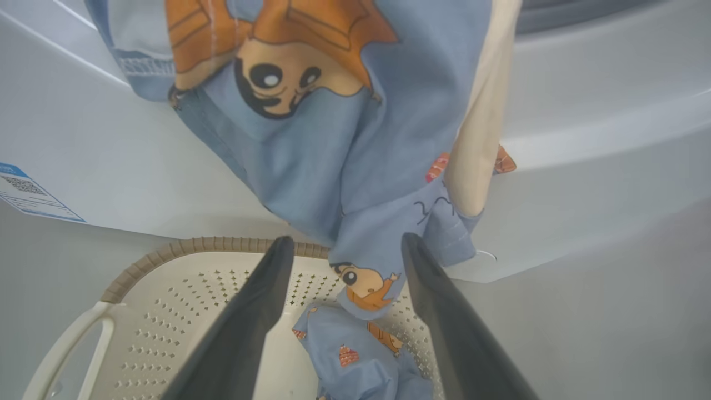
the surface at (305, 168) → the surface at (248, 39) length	5.2 cm.
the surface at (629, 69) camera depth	13.5 cm.
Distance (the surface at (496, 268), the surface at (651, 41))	28.6 cm.
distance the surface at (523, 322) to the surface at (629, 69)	38.6 cm.
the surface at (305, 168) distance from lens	11.7 cm.
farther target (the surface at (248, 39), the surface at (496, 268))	The surface at (496, 268).
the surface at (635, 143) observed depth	15.6 cm.
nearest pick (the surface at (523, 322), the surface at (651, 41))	The surface at (651, 41).
